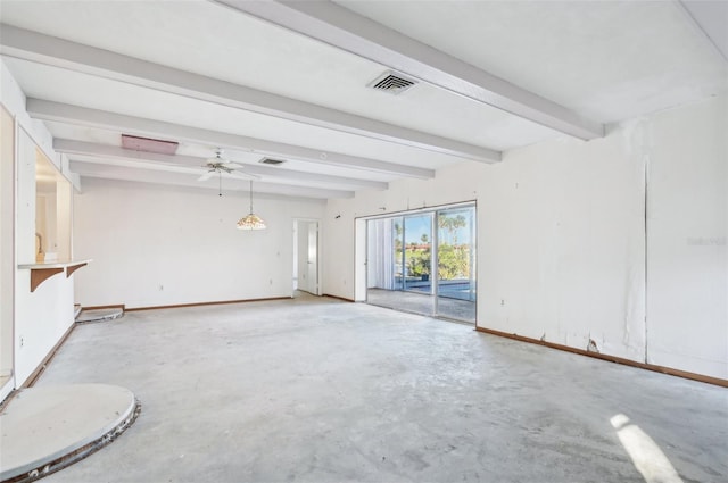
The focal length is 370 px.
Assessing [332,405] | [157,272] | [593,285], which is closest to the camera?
[332,405]

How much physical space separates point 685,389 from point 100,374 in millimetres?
5502

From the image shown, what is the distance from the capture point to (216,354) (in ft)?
14.3

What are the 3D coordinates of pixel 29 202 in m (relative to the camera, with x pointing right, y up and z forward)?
(-3.18, 0.37, 3.49)

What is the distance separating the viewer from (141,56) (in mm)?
2639

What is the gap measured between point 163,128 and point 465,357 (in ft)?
13.8

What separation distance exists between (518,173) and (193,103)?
162 inches

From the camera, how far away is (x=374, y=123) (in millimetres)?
3986

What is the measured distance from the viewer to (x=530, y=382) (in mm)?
3422

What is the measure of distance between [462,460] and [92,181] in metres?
7.90

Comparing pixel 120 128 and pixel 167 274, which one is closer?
pixel 120 128

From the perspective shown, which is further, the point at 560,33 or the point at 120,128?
the point at 120,128

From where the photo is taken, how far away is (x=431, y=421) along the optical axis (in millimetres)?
2660

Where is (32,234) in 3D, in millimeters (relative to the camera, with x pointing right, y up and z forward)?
(-3226, 66, 3580)

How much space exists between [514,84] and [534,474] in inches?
112

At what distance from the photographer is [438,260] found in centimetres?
672

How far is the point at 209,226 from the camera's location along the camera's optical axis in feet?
27.4

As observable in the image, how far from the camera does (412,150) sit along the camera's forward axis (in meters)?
5.27

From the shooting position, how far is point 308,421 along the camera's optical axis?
8.74 feet

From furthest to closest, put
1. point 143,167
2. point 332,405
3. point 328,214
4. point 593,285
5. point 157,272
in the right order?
point 328,214
point 157,272
point 143,167
point 593,285
point 332,405

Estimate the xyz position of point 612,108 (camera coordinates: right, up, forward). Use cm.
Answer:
(249, 133, 369)

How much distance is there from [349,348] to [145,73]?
3.50 meters
